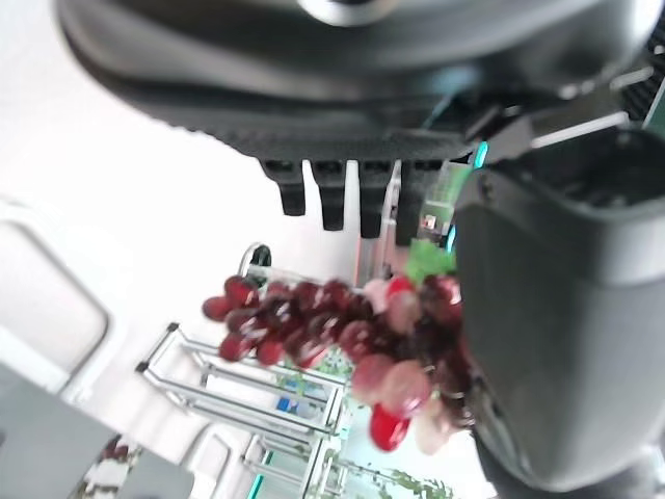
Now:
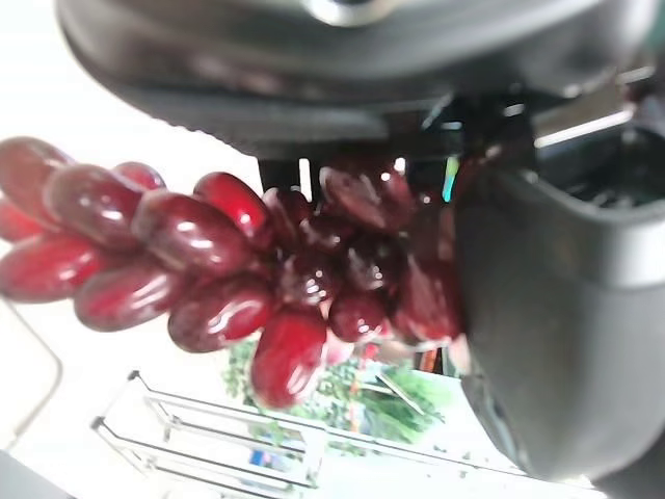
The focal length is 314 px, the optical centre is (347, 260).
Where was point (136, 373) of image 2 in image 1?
[176, 326]
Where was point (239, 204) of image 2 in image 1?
moved
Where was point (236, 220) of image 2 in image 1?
moved
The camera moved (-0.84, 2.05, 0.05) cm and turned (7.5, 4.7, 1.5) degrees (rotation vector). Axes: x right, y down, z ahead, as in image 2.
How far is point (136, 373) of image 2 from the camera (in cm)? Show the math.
In image 1: (176, 326)
Lens distortion: small
With the camera's turn undone = (176, 326) rotated by (-7.5, -4.7, -1.5) degrees = (136, 380)
Shift in y = 380 - 373 = 7 px, too small to triangulate
Depth ≈ 105.4 cm
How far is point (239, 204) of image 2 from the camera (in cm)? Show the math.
In image 1: it moved, so can't triangulate
Depth ≈ 8.8 cm
